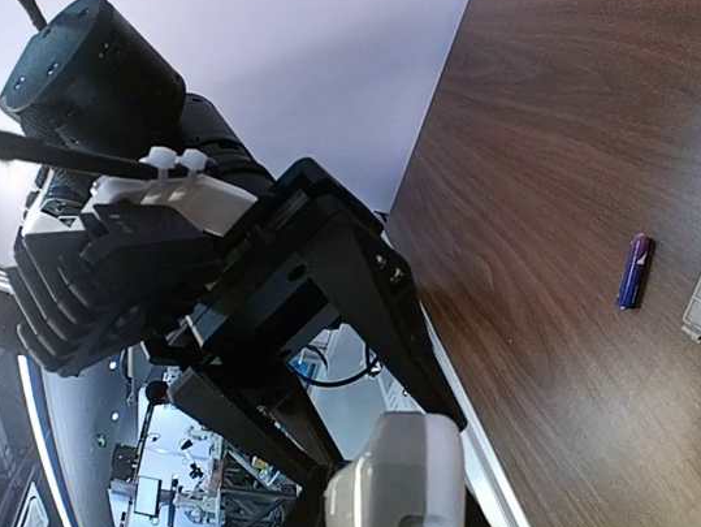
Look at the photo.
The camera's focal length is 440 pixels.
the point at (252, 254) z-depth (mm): 145
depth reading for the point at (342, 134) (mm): 638
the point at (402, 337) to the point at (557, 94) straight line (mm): 285
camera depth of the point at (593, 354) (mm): 236
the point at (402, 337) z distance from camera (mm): 133
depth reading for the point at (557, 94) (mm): 313
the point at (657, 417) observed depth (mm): 180
